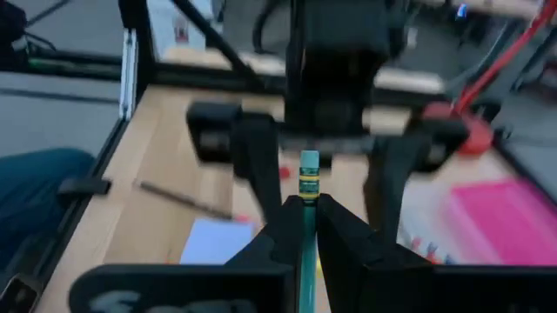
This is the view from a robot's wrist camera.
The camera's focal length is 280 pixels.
Depth estimate for the surface at (265, 239), please.

0.069 metres, roughly.

Compute the depth of the surface at (226, 30) in camera coordinates.

Roughly 2.698 metres from the viewpoint.

0.93 metres: is the surface at (489, 165) farther than that from the camera? (yes/no)

no

Quick one: depth of the surface at (480, 217)?

0.435 metres, roughly.

Which is the more distant of the surface at (18, 296) and the surface at (88, 209)?

It's the surface at (88, 209).

